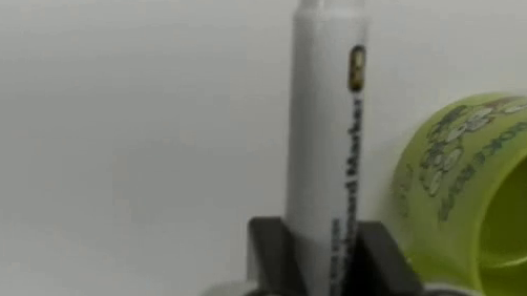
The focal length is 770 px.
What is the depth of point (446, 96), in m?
0.340
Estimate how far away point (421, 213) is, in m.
0.303
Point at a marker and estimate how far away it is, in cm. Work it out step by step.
Pixel: (331, 19)
Endpoints: (288, 164), (359, 168)
Size in the image = sqrt((359 - 288)^2 + (168 - 164)^2) = 71 px
Real size ≈ 1.4 cm
Distance from the camera = focal length * real size / size in the image = 770 * 1.4 / 71 = 15.2 cm
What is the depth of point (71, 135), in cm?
34.3
